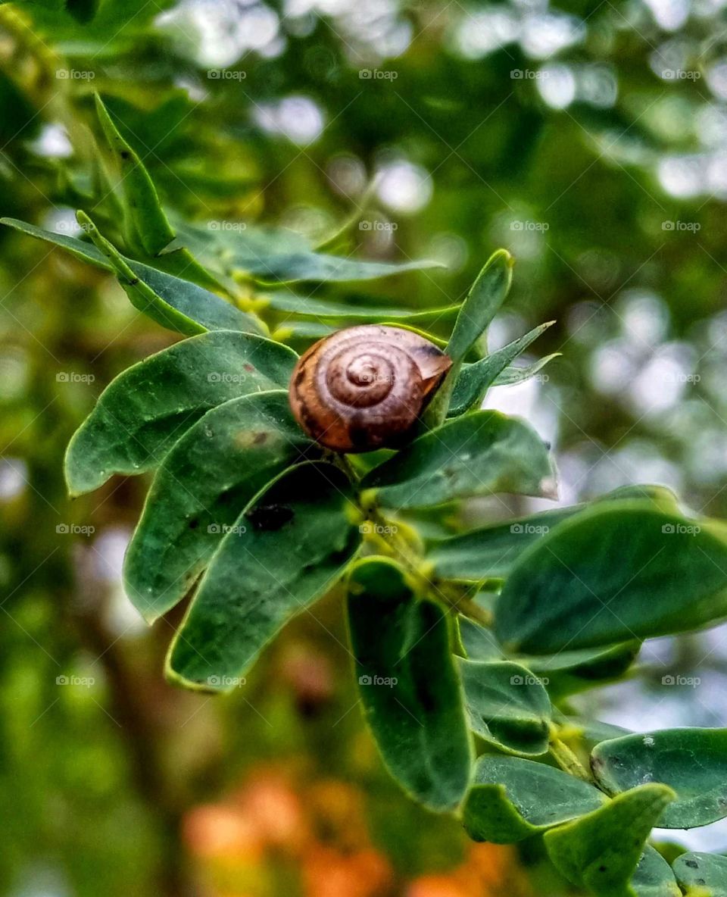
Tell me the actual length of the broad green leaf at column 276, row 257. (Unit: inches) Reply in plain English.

Taking its longest dimension, the broad green leaf at column 276, row 257 measures about 1.4 in.

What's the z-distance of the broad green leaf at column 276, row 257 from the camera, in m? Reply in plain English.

The camera is separated from the broad green leaf at column 276, row 257 by 0.189 m.

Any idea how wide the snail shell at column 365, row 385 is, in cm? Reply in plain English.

The true width of the snail shell at column 365, row 385 is 1.6 cm.

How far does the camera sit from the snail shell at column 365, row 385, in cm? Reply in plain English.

The range from the camera to the snail shell at column 365, row 385 is 13.5 cm.

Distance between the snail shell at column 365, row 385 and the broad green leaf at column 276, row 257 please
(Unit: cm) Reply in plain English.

The actual distance between the snail shell at column 365, row 385 and the broad green leaf at column 276, row 257 is close to 5.8 cm.

